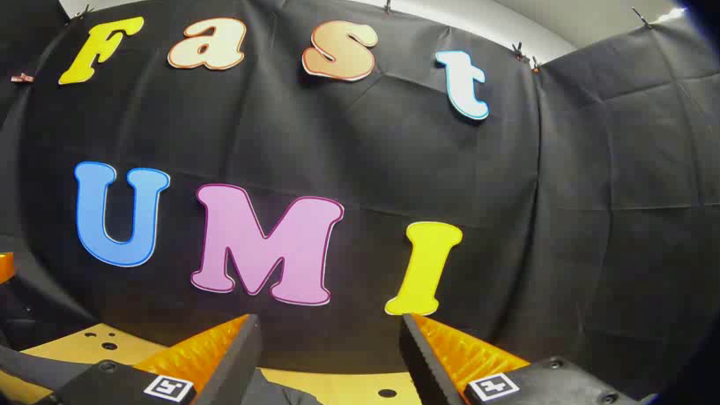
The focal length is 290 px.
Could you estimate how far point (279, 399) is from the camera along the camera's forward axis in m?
0.289

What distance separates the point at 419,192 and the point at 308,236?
215 millimetres

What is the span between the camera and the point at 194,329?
1.429 feet

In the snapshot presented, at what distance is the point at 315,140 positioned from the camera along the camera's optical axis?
0.397 metres

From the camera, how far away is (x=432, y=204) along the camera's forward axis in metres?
0.528

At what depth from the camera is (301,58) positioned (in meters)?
0.374

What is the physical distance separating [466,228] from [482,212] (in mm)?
55

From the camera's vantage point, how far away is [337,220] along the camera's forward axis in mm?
458

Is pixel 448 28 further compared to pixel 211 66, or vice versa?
pixel 448 28

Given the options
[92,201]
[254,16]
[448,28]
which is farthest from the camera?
[448,28]

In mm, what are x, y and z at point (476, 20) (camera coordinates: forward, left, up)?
(484, -287, 466)

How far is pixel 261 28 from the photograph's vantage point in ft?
1.164

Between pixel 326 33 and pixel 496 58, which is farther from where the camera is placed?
pixel 496 58

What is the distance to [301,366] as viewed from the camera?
0.474m

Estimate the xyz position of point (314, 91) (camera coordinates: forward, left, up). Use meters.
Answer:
(0.382, 0.064, 0.185)

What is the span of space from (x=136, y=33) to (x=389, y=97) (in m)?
0.483

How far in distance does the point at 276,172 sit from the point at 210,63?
22.7 centimetres

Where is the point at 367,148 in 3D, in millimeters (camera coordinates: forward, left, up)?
(434, -12, 95)

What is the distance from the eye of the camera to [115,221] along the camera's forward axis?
0.331 m

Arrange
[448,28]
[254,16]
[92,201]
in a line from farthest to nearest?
[448,28] → [254,16] → [92,201]

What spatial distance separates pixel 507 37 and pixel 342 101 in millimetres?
508

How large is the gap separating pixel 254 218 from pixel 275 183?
0.072 m

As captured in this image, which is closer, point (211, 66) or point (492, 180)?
point (211, 66)
